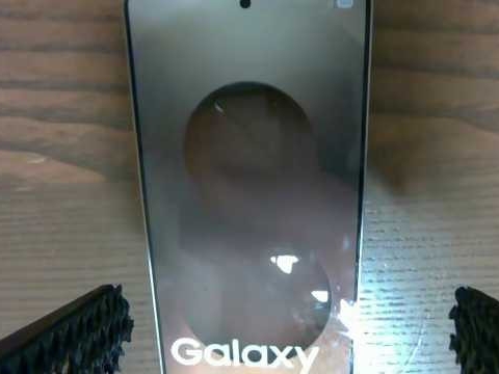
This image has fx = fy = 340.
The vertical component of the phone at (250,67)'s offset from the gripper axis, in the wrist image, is six centimetres up.
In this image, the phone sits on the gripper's left.
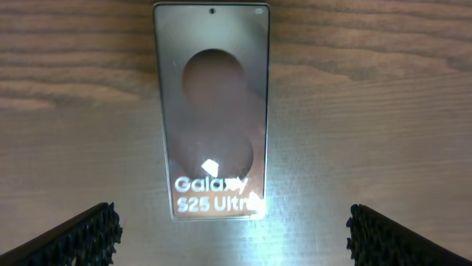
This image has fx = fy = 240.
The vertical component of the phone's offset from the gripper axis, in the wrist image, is six centimetres up.
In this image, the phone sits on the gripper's left.
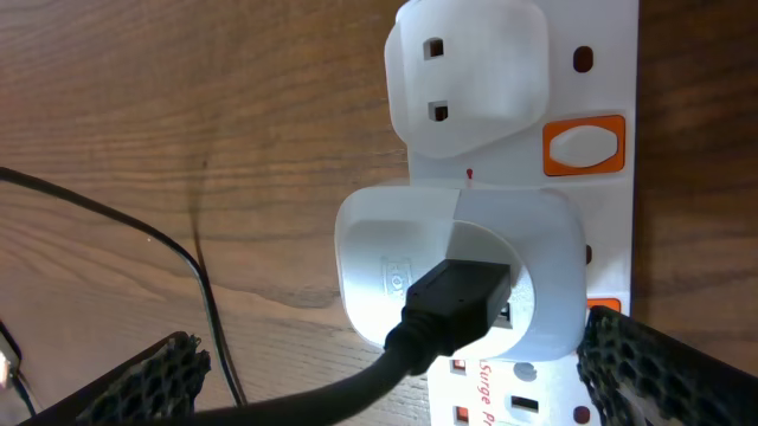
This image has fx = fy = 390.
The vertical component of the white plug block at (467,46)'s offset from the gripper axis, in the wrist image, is seven centimetres up.
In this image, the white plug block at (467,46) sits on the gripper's right.
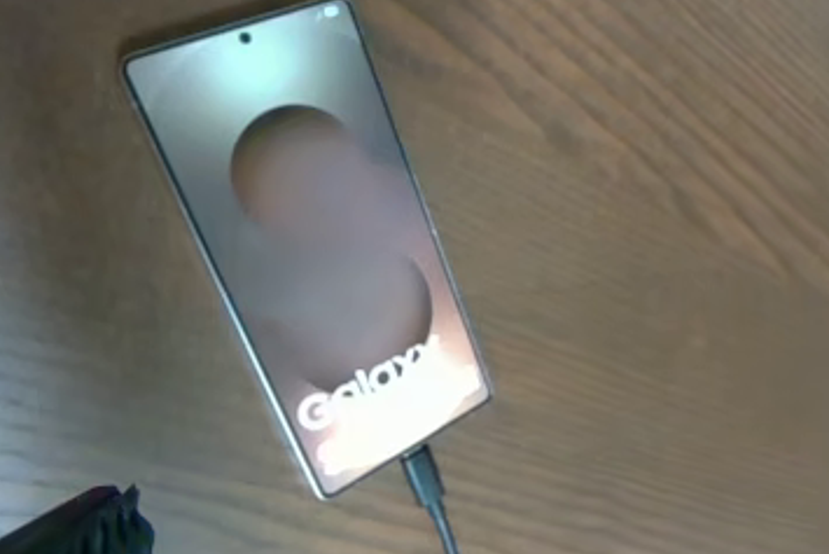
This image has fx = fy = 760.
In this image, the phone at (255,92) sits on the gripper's left.
